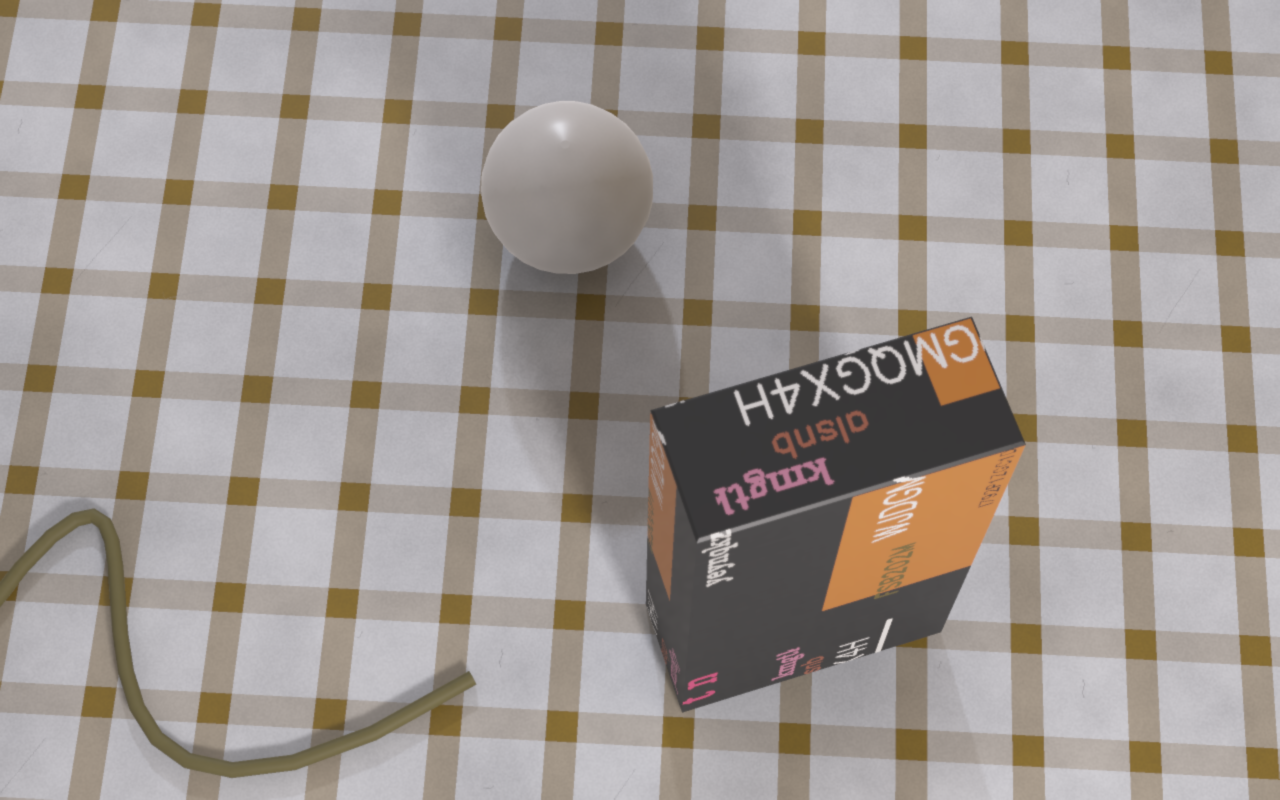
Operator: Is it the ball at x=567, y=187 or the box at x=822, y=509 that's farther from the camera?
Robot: the ball
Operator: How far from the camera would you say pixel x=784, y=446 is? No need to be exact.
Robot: 532 millimetres
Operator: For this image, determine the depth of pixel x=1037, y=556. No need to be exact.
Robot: 689 millimetres
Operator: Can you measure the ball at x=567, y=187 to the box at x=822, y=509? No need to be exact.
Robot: 190 millimetres
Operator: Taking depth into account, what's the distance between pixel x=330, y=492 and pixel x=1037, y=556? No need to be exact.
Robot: 228 millimetres
